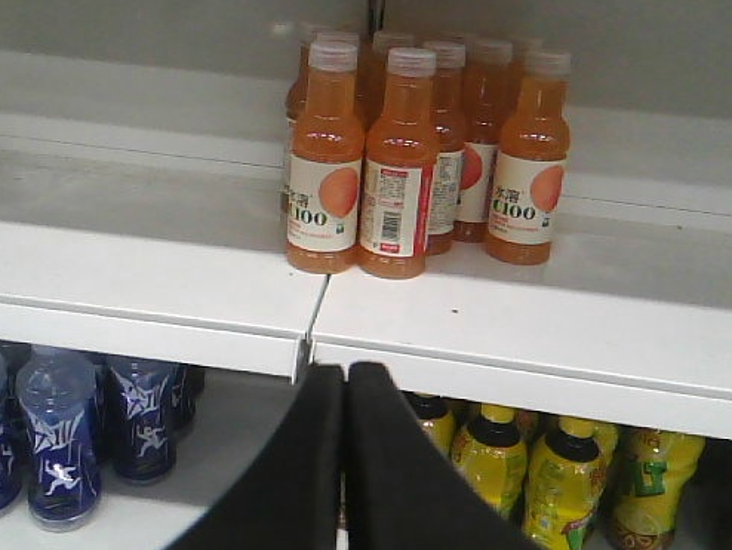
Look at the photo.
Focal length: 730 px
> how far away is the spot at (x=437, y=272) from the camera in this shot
about 67.6cm
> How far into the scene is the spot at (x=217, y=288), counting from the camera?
about 61.4cm
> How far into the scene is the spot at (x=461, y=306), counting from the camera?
about 62.3cm
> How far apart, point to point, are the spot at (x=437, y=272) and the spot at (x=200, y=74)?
about 37.3cm
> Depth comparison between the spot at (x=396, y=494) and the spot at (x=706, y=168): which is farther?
the spot at (x=706, y=168)
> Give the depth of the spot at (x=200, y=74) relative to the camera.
about 82.7cm
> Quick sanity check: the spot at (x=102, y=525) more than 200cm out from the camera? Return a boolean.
false
